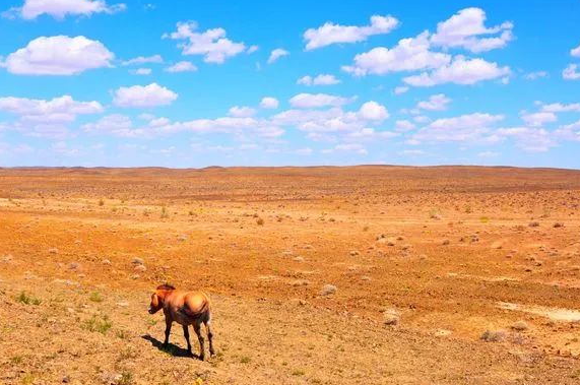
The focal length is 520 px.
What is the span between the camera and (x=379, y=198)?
246 feet

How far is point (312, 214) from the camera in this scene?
51084mm

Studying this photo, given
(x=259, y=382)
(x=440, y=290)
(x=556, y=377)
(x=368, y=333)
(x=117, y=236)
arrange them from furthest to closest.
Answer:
(x=117, y=236)
(x=440, y=290)
(x=368, y=333)
(x=556, y=377)
(x=259, y=382)

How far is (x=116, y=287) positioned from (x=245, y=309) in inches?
225

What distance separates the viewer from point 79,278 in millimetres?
21413

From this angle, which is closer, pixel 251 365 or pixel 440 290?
pixel 251 365

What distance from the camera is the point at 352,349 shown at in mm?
13833

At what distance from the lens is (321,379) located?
11287 millimetres

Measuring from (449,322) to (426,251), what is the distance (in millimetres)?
13392

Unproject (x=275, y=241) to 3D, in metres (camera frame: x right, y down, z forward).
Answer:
(-0.89, 3.03, 32.61)

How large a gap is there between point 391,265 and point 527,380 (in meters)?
14.7

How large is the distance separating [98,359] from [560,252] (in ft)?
90.2

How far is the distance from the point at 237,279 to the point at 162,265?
4.47m

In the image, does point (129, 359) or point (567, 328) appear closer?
point (129, 359)

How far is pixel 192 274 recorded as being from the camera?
23585 mm

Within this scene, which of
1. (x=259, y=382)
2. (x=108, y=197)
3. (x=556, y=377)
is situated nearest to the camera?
(x=259, y=382)

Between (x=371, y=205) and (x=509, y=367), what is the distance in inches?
2003

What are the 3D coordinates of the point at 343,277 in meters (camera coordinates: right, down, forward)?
(2.43, 3.86, 23.88)

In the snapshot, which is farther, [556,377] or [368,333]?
[368,333]

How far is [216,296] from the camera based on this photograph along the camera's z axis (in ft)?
65.2

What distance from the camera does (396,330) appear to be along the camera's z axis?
16169 millimetres

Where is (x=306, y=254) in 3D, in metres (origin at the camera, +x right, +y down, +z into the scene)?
(0.89, 3.42, 29.01)

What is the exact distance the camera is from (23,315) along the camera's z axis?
40.3ft
